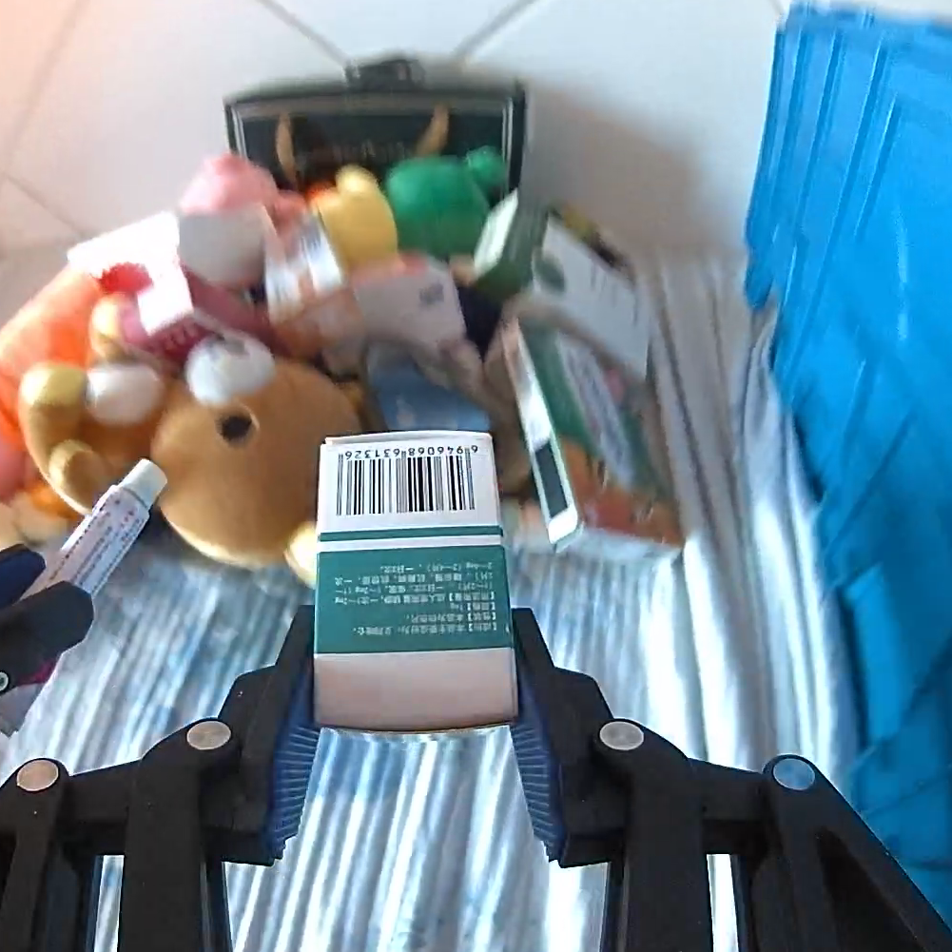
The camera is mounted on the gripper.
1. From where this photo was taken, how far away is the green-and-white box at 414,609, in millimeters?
106 mm
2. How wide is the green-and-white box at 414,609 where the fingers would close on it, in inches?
1.4 in
